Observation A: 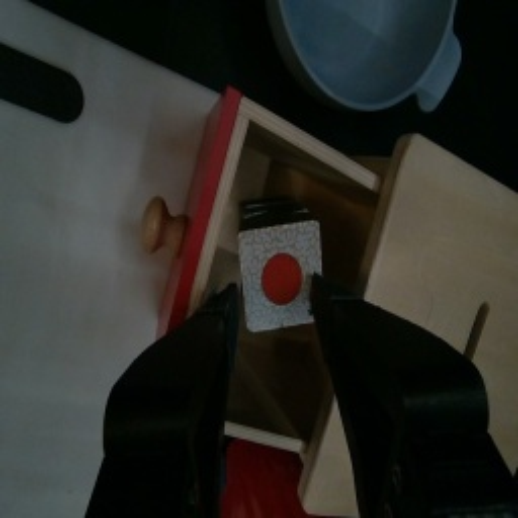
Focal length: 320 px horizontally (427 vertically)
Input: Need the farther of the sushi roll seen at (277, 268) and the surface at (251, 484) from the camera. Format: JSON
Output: {"answer": "surface at (251, 484)"}
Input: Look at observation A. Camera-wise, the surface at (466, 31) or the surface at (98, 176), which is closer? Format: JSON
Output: {"answer": "surface at (98, 176)"}
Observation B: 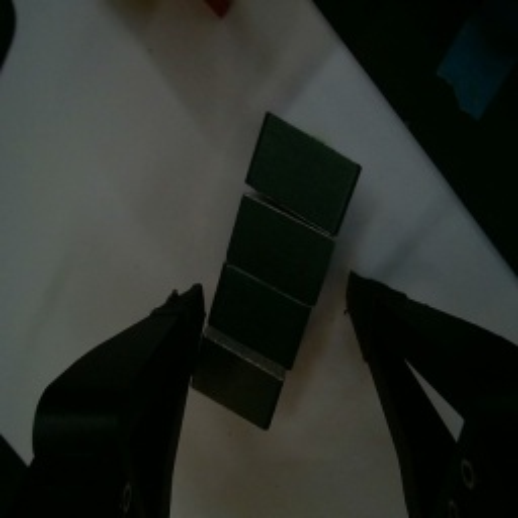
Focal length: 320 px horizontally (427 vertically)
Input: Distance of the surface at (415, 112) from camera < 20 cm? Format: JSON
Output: {"answer": true}
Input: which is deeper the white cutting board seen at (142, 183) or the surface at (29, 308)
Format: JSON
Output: {"answer": "surface at (29, 308)"}
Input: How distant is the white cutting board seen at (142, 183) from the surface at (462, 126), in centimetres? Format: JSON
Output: {"answer_cm": 14.9}
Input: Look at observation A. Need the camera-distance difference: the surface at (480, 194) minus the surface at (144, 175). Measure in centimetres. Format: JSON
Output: {"answer_cm": -4.9}
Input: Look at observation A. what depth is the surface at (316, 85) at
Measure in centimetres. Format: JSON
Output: {"answer_cm": 19.1}
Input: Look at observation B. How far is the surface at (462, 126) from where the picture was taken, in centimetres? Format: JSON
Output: {"answer_cm": 12.9}
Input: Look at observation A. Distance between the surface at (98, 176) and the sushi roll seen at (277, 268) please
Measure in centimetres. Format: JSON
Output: {"answer_cm": 13.4}
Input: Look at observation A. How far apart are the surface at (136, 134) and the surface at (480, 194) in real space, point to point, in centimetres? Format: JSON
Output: {"answer_cm": 20.3}
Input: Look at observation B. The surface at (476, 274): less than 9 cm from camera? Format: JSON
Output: {"answer": false}
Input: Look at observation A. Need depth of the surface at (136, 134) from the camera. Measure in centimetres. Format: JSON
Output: {"answer_cm": 20.5}
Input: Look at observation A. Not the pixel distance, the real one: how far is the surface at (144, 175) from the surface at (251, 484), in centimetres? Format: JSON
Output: {"answer_cm": 18.1}
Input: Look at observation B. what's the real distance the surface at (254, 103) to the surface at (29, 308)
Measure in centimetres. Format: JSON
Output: {"answer_cm": 16.1}
